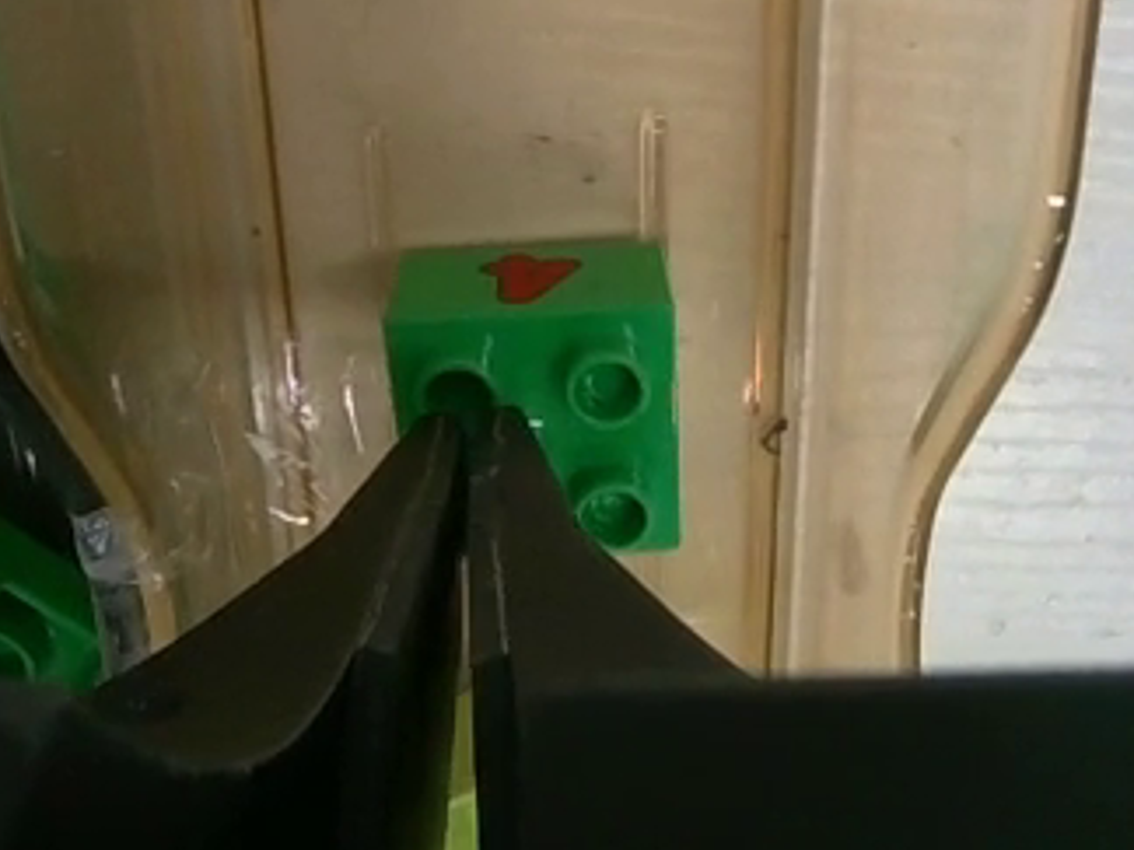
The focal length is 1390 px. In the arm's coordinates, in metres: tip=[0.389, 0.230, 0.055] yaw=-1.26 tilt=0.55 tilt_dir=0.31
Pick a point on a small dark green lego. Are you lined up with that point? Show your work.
Small dark green lego: pixel (554, 334)
Spot straight below the gripper: (476, 341)
Gap right in the picture ≈ 0.009 m
Gap up in the picture ≈ 0.012 m
Picture right, in the arm's axes = (cos(yaw), sin(yaw)) = (cos(-1.26), sin(-1.26)) = (0.306, -0.952)
Picture up, in the arm's axes = (-sin(yaw), cos(yaw)) = (0.952, 0.306)
Move = gap right · picture right + gap up · picture up = 0.009 · (0.306, -0.952) + 0.012 · (0.952, 0.306) = (0.014, -0.005) m
Goal = tip + move = (0.389, 0.230) + (0.014, -0.005) = (0.403, 0.225) m
Distance to move = √(0.014² + (-0.005)²) = 0.015 m
Lined up (within 0.02 m)? 0.015 < 0.02, so yes
